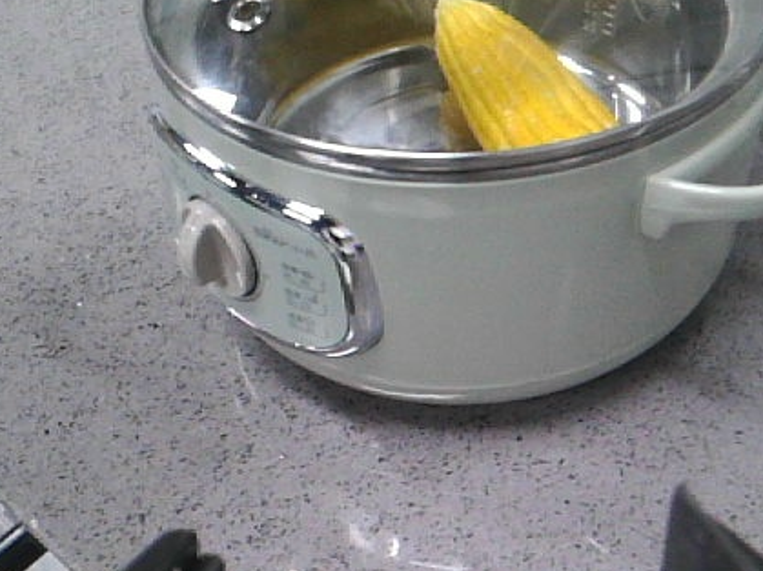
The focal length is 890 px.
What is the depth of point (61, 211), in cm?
47.7
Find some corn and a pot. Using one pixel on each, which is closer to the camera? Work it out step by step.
Corn: pixel (519, 99), depth: about 36.4 cm
Pot: pixel (417, 264), depth: about 29.3 cm
Depths: 29.3 < 36.4
Closer to the camera: pot
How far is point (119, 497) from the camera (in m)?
0.36
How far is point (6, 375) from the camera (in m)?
0.41
